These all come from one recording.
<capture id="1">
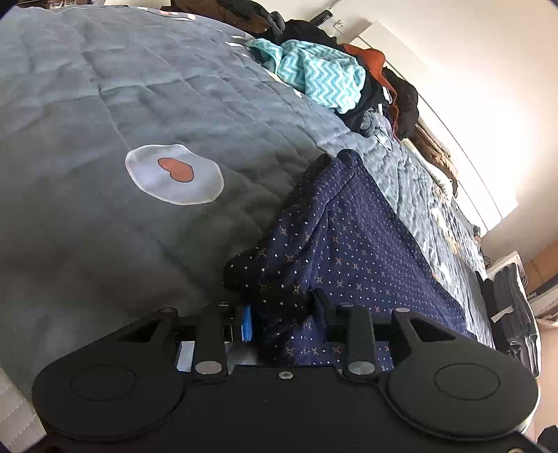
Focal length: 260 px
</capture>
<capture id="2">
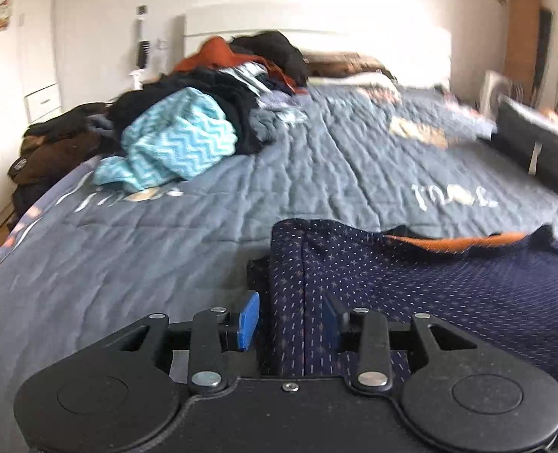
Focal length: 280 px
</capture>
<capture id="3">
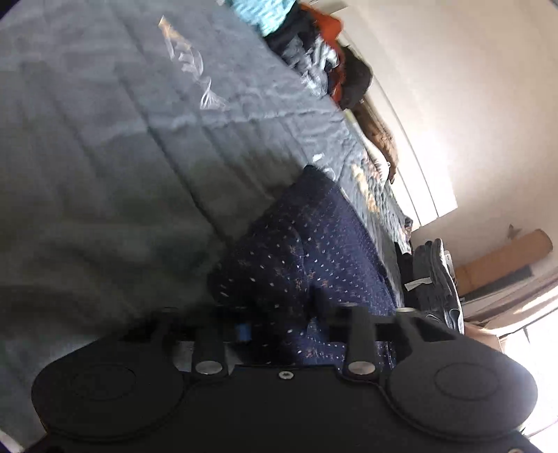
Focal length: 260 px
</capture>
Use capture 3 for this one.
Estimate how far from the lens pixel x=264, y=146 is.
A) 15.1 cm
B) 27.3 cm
B
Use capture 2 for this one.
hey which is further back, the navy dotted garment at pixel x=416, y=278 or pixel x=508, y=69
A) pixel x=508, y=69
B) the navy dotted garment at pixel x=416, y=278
A
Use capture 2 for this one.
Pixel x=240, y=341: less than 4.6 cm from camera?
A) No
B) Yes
A
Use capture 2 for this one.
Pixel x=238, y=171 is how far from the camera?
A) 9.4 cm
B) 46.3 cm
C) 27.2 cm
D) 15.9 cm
B
